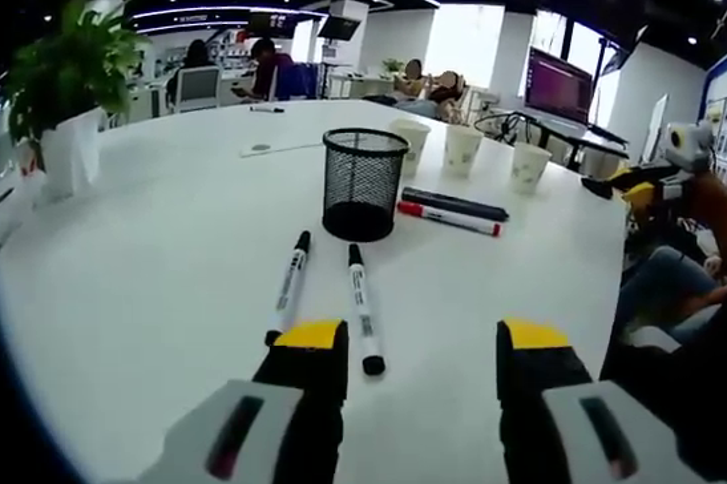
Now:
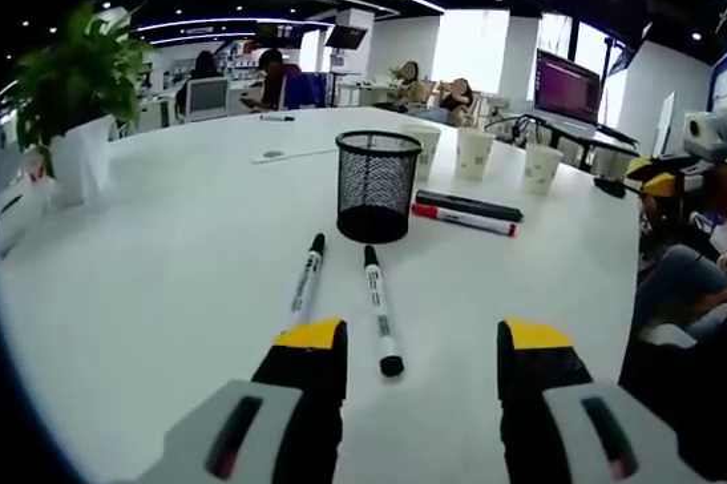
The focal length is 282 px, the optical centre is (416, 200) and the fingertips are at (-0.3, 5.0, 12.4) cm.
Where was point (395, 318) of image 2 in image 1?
[378, 318]
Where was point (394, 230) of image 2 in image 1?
[379, 228]
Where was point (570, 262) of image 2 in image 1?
[555, 262]
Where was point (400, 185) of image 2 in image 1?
[386, 184]
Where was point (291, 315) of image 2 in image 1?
[277, 314]
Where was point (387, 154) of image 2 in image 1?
[373, 154]
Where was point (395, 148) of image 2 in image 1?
[382, 147]
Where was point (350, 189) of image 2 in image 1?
[336, 187]
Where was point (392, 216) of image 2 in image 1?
[378, 212]
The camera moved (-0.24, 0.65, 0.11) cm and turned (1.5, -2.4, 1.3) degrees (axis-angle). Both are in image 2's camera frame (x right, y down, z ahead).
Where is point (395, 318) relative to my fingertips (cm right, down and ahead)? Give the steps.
Same point in image 1: (378, 318)
Lens distortion: small
Without the rotation = (378, 318) rotated by (-1.5, 2.4, -1.3) degrees = (392, 327)
Disparity in y = 327 - 318 = 9 px, too small to triangulate
Estimated depth ≈ 19.8 cm
Right of the camera ≈ -1.6 cm
Down from the camera ≈ 8.9 cm
Offset = (right, down, depth) - fingertips = (-1.6, 8.9, 19.8) - (-0.3, 5.0, 12.4) = (-1.3, 3.9, 7.4) cm
Between the fingers? no
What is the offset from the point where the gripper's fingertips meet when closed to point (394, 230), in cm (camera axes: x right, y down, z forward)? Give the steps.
Same point in image 1: (379, 228)
Lens distortion: small
Without the rotation = (379, 228) rotated by (-1.5, 2.4, -1.3) degrees = (392, 236)
Disparity in y = 236 - 230 = 6 px, too small to triangulate
Estimated depth ≈ 28.9 cm
Right of the camera = (x - centre x) · depth / focal length = (394 - 416) · 28.9 / 282 = -2.3 cm
Down from the camera = (y - centre y) · depth / focal length = (230 - 200) · 28.9 / 282 = 3.1 cm
Offset = (right, down, depth) - fingertips = (-2.3, 3.1, 28.9) - (-0.3, 5.0, 12.4) = (-2.0, -1.9, 16.5) cm
Between the fingers? no
